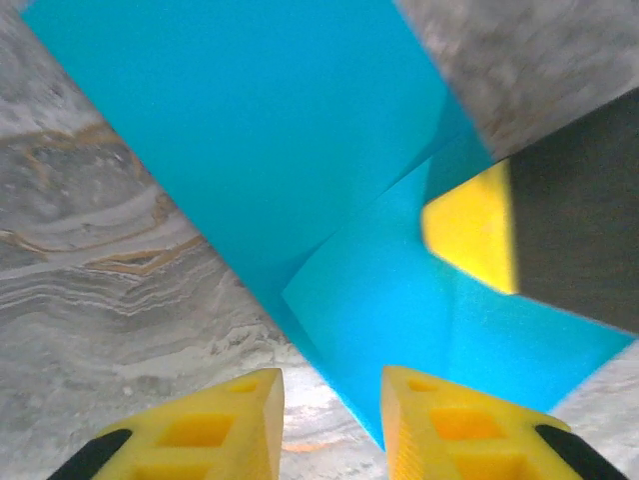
Question: Find the distance between the paper at (x=301, y=150) and the camera.
Answer: 12.6 cm

Question: I'd like the distance from the camera to pixel (x=457, y=220).
Answer: 11.5 cm

Question: Next, the distance between pixel (x=392, y=142) and the paper at (x=301, y=150).
Answer: 3.2 cm

Question: Camera distance of pixel (x=392, y=142)?
Answer: 13.4 cm

Question: Say the depth of pixel (x=122, y=326).
Answer: 11.6 cm

Question: Depth-wise, pixel (x=25, y=178) or pixel (x=590, y=63): which comes first?
Answer: Pixel (x=25, y=178)

Question: How far away does pixel (x=350, y=262) sit from the point where this was shot?
Answer: 13.2 cm

